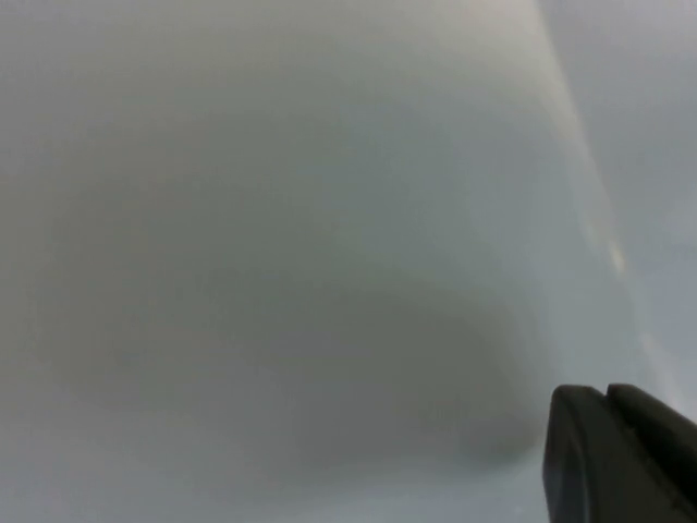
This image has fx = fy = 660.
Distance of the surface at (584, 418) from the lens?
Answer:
9.7 cm.
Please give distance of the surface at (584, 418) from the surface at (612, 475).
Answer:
1.6 cm.
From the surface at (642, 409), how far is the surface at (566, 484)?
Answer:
1.6 cm.
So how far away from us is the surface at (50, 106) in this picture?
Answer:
14.6 cm.
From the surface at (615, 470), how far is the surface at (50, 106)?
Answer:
13.2 cm.
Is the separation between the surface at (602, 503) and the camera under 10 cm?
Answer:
Yes.
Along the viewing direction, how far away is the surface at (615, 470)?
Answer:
8.3 cm.
